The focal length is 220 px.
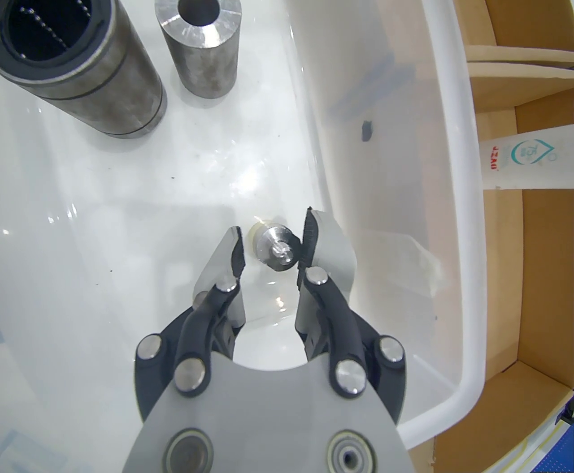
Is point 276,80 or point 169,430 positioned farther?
point 276,80

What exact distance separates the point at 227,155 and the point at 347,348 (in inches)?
5.22

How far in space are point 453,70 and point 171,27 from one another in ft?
0.37

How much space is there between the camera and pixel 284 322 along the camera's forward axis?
171mm

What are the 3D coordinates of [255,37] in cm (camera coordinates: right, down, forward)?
(-1.5, -12.9, 14.2)

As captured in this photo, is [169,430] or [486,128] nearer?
[169,430]

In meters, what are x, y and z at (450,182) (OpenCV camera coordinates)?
(0.062, -0.015, 0.074)

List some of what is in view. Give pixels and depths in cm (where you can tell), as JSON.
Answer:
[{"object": "small metal stud", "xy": [276, 252]}, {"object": "steel sleeve", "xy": [201, 49], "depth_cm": 9.4}, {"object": "clear plastic bin", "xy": [448, 180]}, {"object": "linear bearing", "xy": [86, 66], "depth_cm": 6.9}]

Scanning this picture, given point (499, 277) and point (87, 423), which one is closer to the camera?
point (87, 423)

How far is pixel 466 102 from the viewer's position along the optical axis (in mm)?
67

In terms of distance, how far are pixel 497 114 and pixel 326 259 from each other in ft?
0.80

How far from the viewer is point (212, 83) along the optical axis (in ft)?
0.40

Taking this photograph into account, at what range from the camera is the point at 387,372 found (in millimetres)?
61

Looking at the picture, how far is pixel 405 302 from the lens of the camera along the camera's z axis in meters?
0.11

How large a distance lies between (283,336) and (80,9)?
0.721 ft

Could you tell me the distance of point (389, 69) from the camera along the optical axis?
0.09m

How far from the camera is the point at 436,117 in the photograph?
0.236ft

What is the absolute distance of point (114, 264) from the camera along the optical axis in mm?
139
